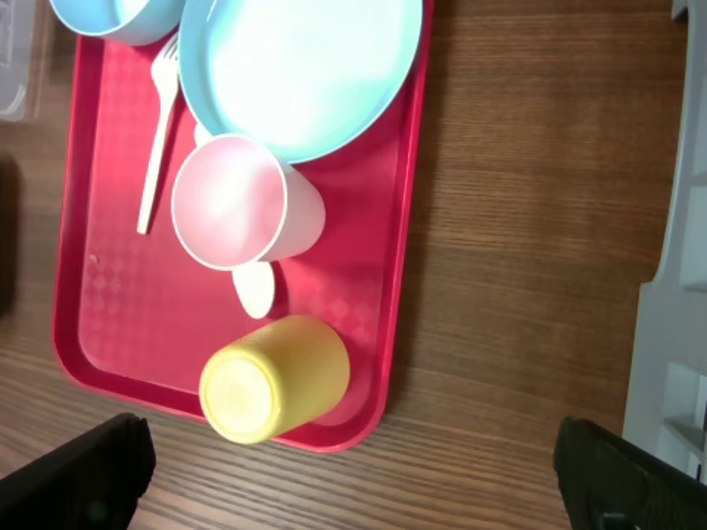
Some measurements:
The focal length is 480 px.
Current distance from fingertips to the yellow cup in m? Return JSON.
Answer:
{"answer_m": 0.174}
